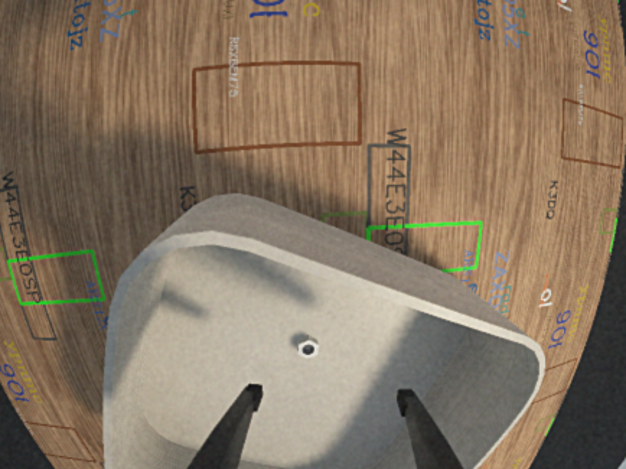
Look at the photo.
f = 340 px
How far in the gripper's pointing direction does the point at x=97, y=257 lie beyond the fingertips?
2.2 centimetres

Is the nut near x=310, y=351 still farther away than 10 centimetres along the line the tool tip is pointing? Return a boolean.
false

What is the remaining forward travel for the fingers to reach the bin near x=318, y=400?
6.4 centimetres

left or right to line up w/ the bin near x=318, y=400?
left

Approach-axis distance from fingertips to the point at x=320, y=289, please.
5.0 centimetres

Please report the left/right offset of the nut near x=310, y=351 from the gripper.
left by 1.3 centimetres

